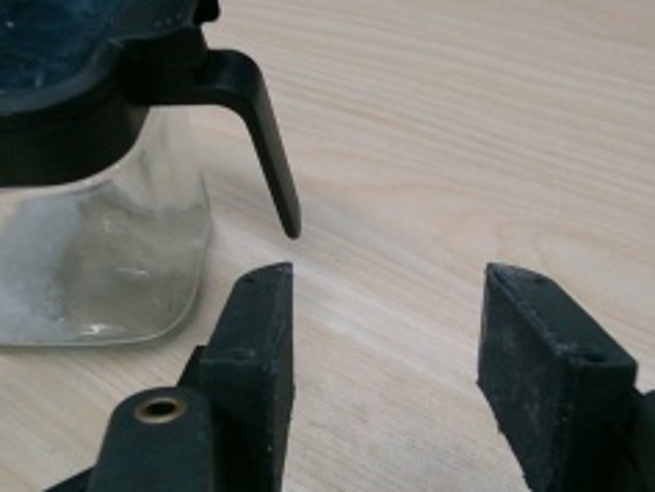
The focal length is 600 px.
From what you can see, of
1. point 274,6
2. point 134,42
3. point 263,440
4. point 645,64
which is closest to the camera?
point 263,440

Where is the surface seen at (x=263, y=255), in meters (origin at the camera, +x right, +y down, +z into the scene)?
(-0.022, 0.004, 0.207)

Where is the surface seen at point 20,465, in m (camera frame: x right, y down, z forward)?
(-0.081, 0.058, 0.157)

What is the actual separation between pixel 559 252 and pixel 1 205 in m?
0.166

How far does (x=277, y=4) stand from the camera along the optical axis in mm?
342

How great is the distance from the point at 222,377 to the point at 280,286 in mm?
24

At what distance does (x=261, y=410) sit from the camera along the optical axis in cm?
7.1

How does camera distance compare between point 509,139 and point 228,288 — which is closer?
point 228,288

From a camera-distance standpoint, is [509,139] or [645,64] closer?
[509,139]

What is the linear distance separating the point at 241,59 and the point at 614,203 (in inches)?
5.74

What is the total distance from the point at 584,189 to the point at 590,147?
0.027 metres

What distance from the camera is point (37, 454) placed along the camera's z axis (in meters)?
0.160

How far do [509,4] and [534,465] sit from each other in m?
0.308

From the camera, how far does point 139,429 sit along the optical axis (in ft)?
0.210

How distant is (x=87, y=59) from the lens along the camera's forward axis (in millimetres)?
128

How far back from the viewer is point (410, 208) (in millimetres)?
220

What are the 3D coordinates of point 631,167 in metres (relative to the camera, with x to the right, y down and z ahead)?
(0.118, -0.030, 0.232)

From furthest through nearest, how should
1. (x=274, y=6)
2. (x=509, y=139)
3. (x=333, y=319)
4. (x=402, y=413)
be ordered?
1. (x=274, y=6)
2. (x=509, y=139)
3. (x=333, y=319)
4. (x=402, y=413)

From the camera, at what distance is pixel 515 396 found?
0.085m

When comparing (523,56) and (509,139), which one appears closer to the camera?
(509,139)

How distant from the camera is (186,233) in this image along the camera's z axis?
17.8 cm

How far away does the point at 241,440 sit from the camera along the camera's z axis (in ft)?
0.236
